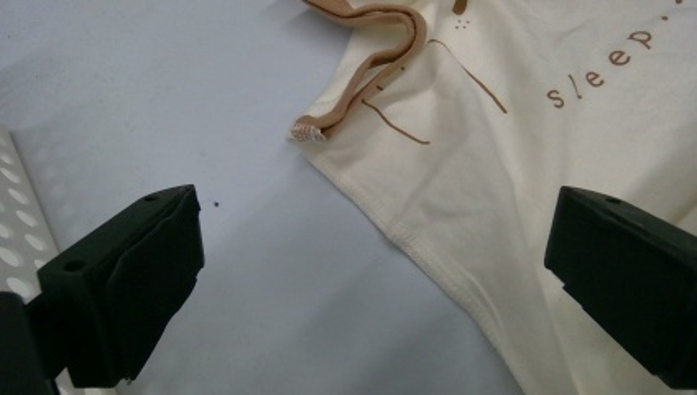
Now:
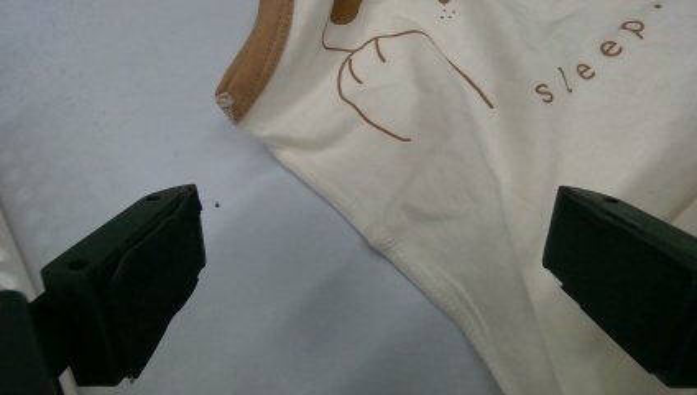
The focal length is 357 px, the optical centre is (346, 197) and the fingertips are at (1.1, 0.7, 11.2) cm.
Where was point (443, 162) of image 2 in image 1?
[459, 163]
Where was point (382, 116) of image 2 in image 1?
[403, 119]
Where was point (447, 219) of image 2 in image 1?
[463, 216]
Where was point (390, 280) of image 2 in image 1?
[408, 274]
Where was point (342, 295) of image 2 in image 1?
[362, 288]
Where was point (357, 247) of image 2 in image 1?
[377, 242]
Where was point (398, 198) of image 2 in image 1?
[416, 196]
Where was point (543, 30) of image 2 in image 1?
[553, 40]
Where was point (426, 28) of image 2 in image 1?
[442, 38]
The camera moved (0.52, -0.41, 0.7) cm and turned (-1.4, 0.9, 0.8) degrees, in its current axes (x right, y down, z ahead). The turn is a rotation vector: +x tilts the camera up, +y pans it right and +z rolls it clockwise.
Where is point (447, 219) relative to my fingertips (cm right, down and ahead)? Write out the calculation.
In image 1: (463, 216)
Lens distortion: small
With the camera's turn undone = (463, 216) rotated by (1.4, -0.9, -0.8) degrees = (457, 206)
Shift in y = 206 - 219 = -13 px
Pixels from centre = 206 - 197 = 9 px
Depth = (focal length × move down - pixels from centre × move ahead) / shift = (357 × (-0.41) - 9 × 0.7) / (-13) = (-146.37 - 6.3) / (-13) = -152.67 / (-13) = 11.7 cm
Right of the camera = (x - centre x) × depth / focal length = (447 - 346) × 11.7 / 357 = 3.3 cm
Down from the camera = (y - centre y) × depth / focal length = (219 - 197) × 11.7 / 357 = 0.7 cm
From the fingertips = (right, down, depth) - fingertips = (3.3, 0.7, 11.7) - (1.1, 0.7, 11.2) = (2.2, 0.0, 0.5) cm
Is that point where the fingertips would close? maybe
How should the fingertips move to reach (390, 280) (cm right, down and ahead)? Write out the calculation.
In image 1: (408, 274)
Lens distortion: small
With the camera's turn undone = (408, 274) rotated by (1.4, -0.9, -0.8) degrees = (403, 264)
Shift in y = 264 - 280 = -16 px
Pixels from centre = 264 - 197 = 67 px
Depth = (focal length × move down - pixels from centre × move ahead) / shift = (357 × (-0.41) - 67 × 0.7) / (-16) = (-146.37 - 46.9) / (-16) = -193.27 / (-16) = 12.1 cm
Right of the camera = (x - centre x) × depth / focal length = (390 - 346) × 12.1 / 357 = 1.5 cm
Down from the camera = (y - centre y) × depth / focal length = (280 - 197) × 12.1 / 357 = 2.8 cm
From the fingertips = (right, down, depth) - fingertips = (1.5, 2.8, 12.1) - (1.1, 0.7, 11.2) = (0.4, 2.1, 0.9) cm
Is that point where the fingertips would close? no
